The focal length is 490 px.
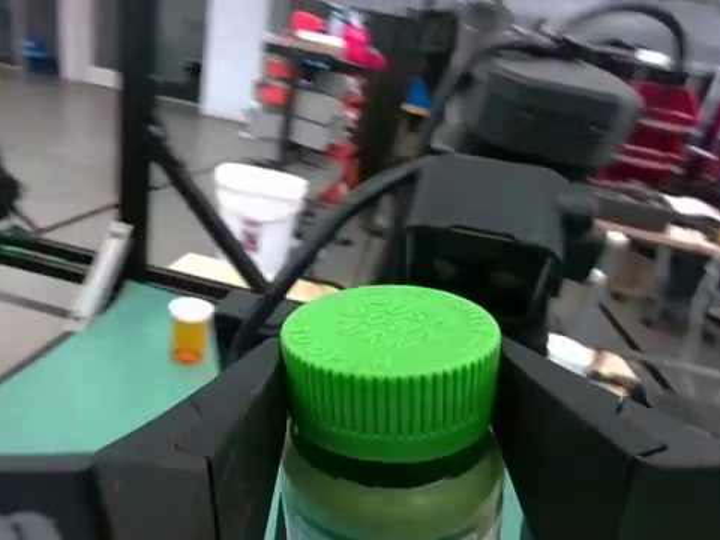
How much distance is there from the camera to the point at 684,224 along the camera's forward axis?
7.210ft

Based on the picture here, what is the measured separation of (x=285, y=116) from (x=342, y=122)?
0.364m

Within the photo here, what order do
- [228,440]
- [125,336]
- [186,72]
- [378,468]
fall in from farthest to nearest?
[186,72] → [125,336] → [378,468] → [228,440]

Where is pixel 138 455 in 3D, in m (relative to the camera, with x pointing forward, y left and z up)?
(0.056, 0.026, -0.022)

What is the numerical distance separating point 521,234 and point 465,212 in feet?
0.061

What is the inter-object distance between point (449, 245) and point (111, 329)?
21.07 inches

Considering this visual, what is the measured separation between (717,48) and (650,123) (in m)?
0.884

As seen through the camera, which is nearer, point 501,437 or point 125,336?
point 501,437

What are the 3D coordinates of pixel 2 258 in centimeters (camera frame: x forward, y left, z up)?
(67.5, 52.0, 1.6)

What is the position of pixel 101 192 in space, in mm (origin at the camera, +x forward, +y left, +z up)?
(3291, 1809, 540)

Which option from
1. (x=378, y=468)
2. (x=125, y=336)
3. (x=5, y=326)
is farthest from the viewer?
(x=5, y=326)

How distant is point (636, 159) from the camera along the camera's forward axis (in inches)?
154.85

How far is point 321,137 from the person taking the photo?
8.676ft

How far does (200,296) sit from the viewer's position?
0.677 meters

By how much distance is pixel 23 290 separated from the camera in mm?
2172

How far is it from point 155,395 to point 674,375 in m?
2.834

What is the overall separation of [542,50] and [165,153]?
48.9 centimetres

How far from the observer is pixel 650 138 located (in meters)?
3.893

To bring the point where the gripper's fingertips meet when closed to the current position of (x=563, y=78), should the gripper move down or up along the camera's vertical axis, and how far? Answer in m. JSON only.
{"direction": "up", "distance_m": 0.093}

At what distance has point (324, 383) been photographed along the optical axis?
0.084 m

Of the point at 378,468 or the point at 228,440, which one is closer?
the point at 228,440

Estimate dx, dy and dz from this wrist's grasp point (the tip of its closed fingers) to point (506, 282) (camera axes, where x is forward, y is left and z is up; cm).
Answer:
(5.7, -4.4, 1.5)

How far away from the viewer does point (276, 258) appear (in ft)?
8.200

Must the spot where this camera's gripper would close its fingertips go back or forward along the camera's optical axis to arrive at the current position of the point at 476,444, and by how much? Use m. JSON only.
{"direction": "back", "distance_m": 0.018}

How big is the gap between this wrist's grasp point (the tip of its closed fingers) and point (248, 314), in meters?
0.084

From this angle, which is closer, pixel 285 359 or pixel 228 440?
pixel 228 440

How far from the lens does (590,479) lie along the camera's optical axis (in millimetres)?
68
